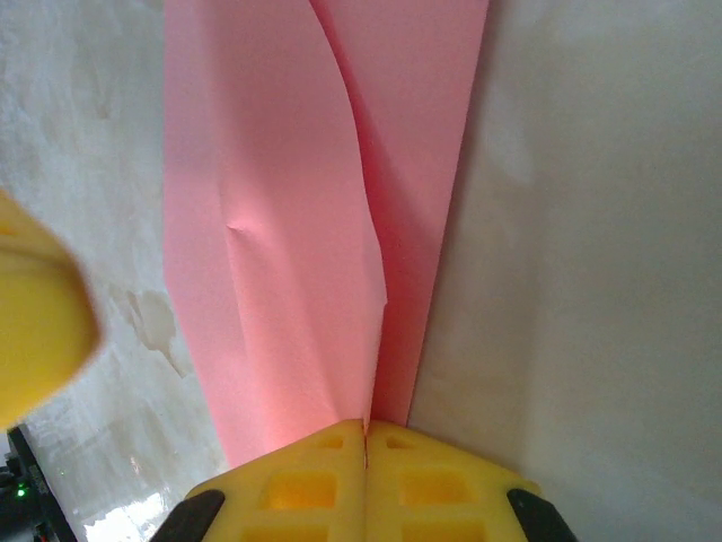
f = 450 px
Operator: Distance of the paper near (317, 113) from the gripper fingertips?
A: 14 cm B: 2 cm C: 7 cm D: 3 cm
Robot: C
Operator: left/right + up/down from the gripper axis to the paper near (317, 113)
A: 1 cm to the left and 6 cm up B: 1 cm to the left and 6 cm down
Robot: A
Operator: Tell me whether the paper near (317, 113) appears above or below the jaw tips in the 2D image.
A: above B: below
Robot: A
